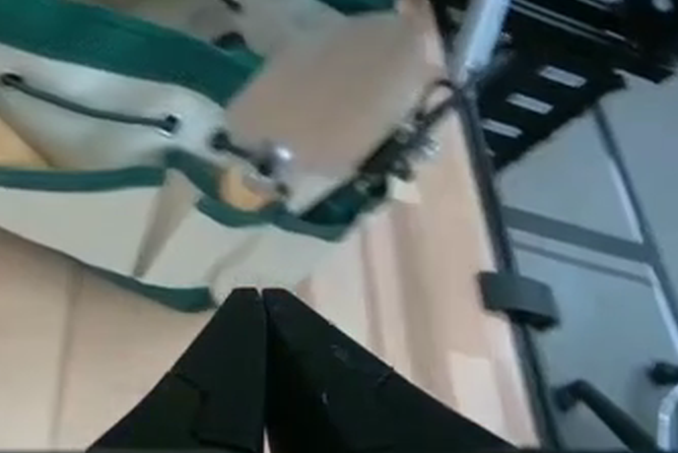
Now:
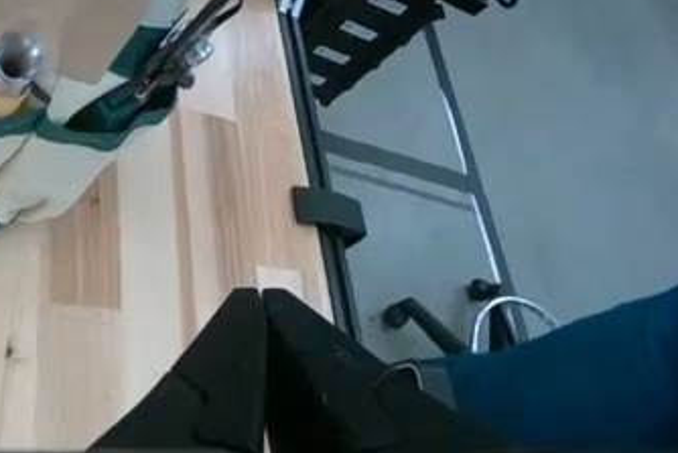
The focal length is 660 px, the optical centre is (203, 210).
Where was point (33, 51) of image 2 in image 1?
[284, 154]
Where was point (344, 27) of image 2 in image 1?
[511, 100]
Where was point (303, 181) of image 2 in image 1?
[489, 266]
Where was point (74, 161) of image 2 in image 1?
[301, 249]
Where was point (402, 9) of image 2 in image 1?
[579, 81]
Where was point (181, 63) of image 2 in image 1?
[407, 160]
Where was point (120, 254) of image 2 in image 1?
hidden
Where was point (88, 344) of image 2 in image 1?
hidden
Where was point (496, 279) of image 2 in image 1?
out of view
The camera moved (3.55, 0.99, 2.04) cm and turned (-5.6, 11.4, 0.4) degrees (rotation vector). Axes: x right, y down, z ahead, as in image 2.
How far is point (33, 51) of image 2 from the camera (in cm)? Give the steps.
Same point in image 1: (284, 154)
Lens distortion: small
With the camera's turn undone = (284, 154) rotated by (5.6, -11.4, -0.4) degrees = (152, 88)
Shift in x = 152 - 33 = 119 px
Pixels from centre = 152 - 203 = -51 px
Depth = (focal length · move right - pixels from centre · move ahead) / shift = (660 · 3.55 - (-51) · 2.04) / 119 = (2343 - (-104.04)) / 119 = 2447.04 / 119 = 20.6 cm
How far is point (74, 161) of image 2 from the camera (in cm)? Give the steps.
Same point in image 1: (301, 249)
Lens distortion: small
With the camera's turn undone = (301, 249) rotated by (5.6, -11.4, -0.4) degrees = (169, 184)
Shift in x = 169 - 74 = 95 px
Pixels from centre = 169 - 203 = -34 px
Depth = (focal length · move right - pixels from centre · move ahead) / shift = (660 · 3.55 - (-34) · 2.04) / 95 = (2343 - (-69.36)) / 95 = 2412.36 / 95 = 25.4 cm
